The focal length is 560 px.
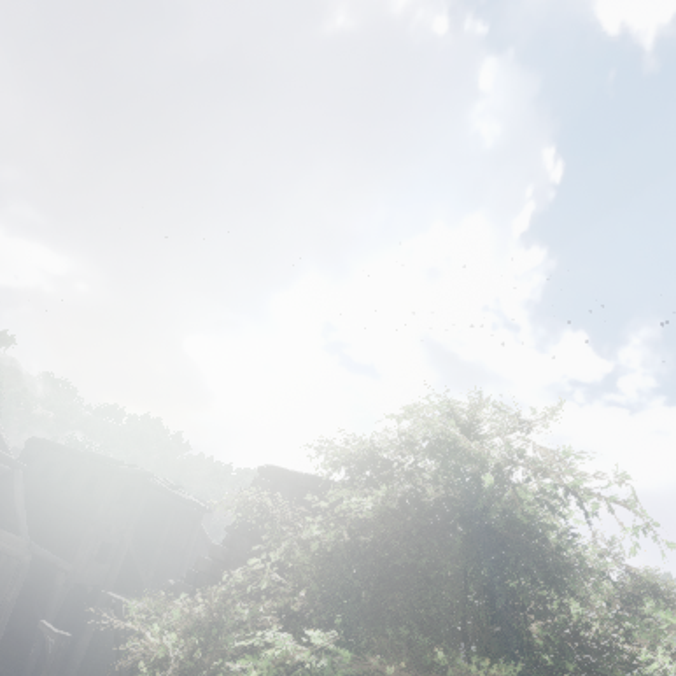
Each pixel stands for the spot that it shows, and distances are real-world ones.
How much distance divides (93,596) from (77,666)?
12.4ft

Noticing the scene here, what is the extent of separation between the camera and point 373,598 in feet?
22.8

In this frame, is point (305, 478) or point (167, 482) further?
point (167, 482)

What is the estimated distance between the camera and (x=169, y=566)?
103ft

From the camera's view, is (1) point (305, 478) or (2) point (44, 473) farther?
(2) point (44, 473)

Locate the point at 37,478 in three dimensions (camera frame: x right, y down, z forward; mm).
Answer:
(-16561, 7878, 28481)

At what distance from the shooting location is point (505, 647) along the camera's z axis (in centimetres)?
684

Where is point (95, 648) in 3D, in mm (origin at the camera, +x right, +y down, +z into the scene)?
(-12659, 16287, 27071)

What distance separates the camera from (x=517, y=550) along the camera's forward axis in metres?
5.88

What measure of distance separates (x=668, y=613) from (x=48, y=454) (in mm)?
31844

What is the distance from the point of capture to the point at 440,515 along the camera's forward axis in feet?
19.5

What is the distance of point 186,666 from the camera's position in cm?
560

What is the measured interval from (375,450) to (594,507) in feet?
12.5

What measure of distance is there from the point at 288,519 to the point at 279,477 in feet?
25.2

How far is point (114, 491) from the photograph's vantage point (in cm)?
2602

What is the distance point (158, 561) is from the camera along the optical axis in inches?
1209

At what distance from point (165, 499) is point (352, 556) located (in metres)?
24.0

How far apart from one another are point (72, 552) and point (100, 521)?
71.9 inches

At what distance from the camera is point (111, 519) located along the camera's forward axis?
25.8 meters

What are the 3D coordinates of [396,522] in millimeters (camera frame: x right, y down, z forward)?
(566, 1957, 5925)
